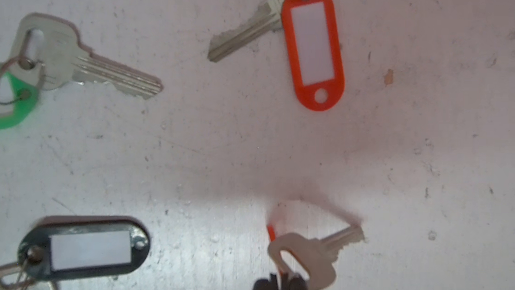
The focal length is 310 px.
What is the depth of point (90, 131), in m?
0.126
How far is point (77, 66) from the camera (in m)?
0.120
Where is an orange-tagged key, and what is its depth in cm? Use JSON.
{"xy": [308, 14], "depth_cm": 12.9}
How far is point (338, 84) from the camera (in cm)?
13.5
